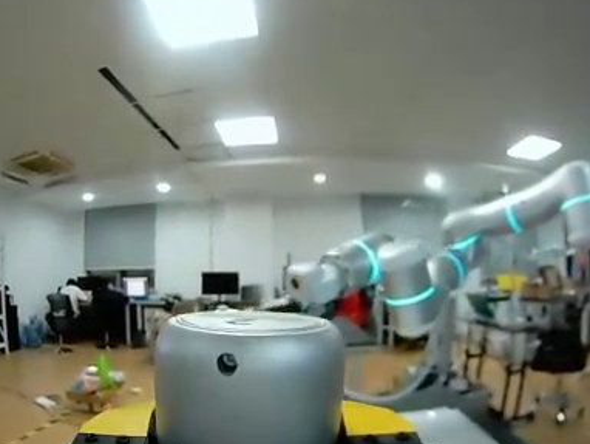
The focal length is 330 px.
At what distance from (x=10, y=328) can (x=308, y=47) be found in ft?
16.75

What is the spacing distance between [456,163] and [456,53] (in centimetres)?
249.0

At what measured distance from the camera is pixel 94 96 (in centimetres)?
226.3

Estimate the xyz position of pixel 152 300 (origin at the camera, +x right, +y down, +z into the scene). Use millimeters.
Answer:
(-2140, 1163, 4488)

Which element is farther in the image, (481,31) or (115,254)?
(115,254)

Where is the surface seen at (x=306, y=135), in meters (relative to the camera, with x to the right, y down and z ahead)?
(0.143, -0.964, 3.566)

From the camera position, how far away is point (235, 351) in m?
0.07

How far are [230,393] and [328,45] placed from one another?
2.45 metres

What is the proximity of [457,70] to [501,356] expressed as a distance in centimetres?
298.1

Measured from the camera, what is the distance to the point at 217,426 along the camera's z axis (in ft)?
0.20

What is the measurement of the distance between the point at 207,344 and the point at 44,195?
221.50 inches

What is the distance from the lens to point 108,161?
360.8 cm

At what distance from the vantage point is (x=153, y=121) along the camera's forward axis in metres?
2.91

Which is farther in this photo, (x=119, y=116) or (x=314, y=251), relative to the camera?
(x=314, y=251)

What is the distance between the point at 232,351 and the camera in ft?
0.22

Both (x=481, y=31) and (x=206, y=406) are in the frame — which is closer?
(x=206, y=406)

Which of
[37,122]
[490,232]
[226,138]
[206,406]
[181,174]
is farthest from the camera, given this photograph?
[181,174]

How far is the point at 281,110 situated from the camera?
3.02 meters

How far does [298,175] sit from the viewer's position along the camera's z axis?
463.3 centimetres

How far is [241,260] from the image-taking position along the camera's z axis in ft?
15.94

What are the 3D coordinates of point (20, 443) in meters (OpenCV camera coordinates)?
(-1.713, 1.363, 1.152)

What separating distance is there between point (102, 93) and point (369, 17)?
213.9cm

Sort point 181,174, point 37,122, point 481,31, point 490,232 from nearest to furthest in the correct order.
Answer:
point 490,232, point 481,31, point 37,122, point 181,174
